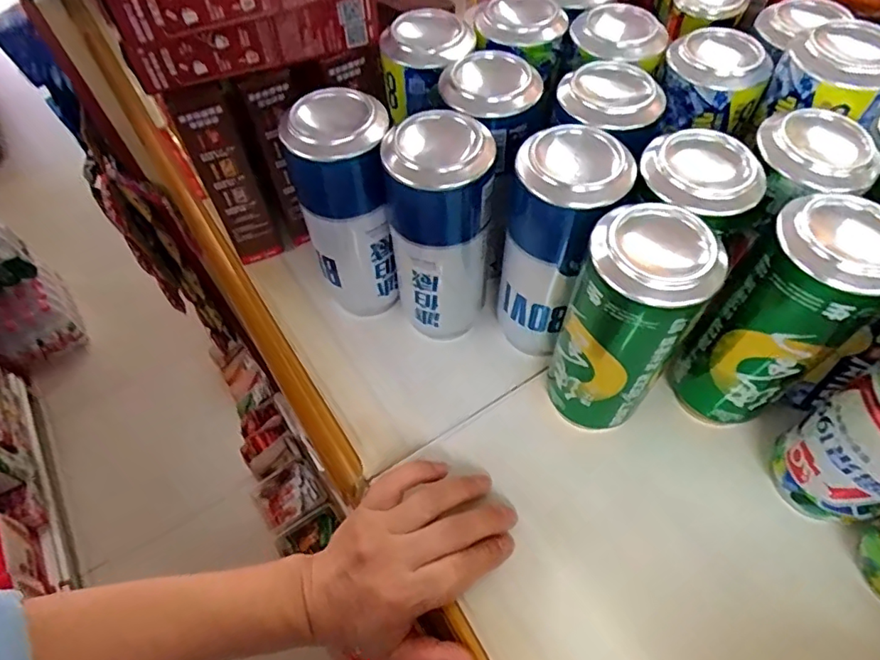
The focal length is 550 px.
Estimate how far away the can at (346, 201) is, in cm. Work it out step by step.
Edge pixels: (340, 87), (355, 315)
Actual span ≈ 16.0 cm
Span in pixels = √((355 - 340)² + (315 - 87)²) = 228 px
Distance from the camera = focal length · actual span / span in pixels = 550 · 16.0 / 228 = 38.6 cm
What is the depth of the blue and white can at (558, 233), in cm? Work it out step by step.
Edge pixels: (610, 134), (508, 342)
Actual span ≈ 14.6 cm
Span in pixels = √((610 - 508)² + (342 - 134)²) = 232 px
Distance from the camera = focal length · actual span / span in pixels = 550 · 14.6 / 232 = 34.6 cm
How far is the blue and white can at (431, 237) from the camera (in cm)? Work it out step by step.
Edge pixels: (438, 110), (438, 339)
Actual span ≈ 15.5 cm
Span in pixels = 339 - 110 = 229 px
Distance from the camera = focal length · actual span / span in pixels = 550 · 15.5 / 229 = 37.2 cm
